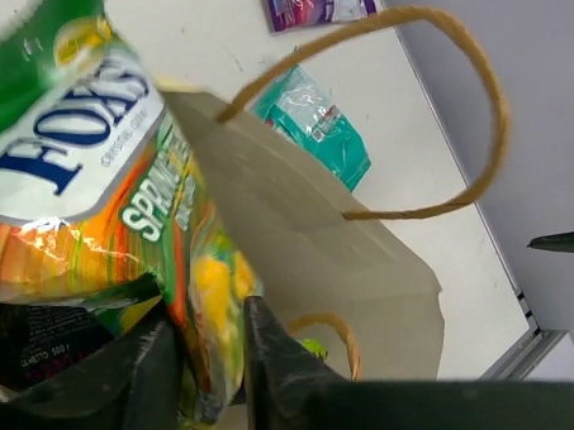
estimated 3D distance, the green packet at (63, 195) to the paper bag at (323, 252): 7in
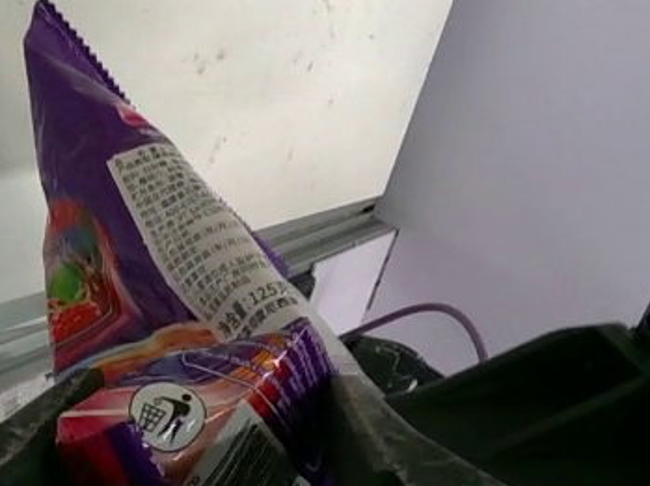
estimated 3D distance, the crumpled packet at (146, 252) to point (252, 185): 12in
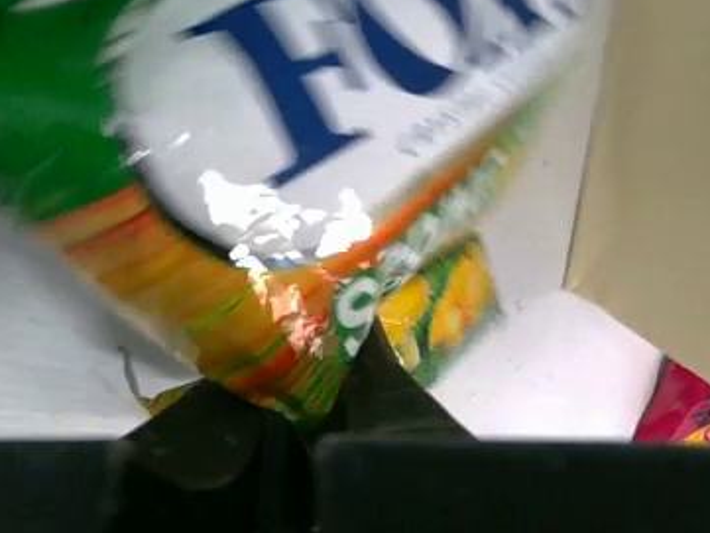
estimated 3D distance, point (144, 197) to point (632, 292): 8in
